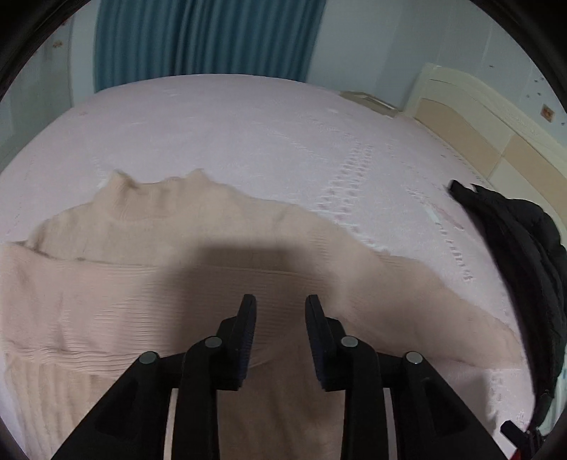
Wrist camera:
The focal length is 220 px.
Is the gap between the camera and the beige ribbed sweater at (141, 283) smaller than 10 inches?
Yes
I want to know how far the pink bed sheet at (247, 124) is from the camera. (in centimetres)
44.6
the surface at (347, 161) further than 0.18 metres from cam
Yes
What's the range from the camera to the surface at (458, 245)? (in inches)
13.1
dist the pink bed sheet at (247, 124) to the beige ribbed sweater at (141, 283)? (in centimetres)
42.2
